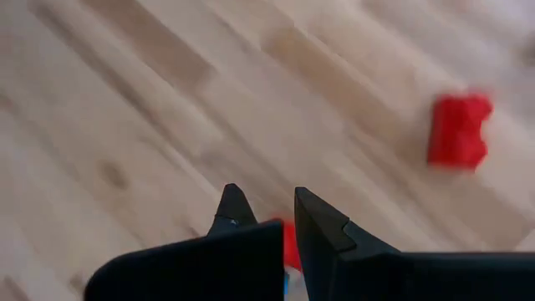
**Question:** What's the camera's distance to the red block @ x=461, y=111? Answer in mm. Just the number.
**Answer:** 209

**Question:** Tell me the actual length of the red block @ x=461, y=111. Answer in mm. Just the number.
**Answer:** 57

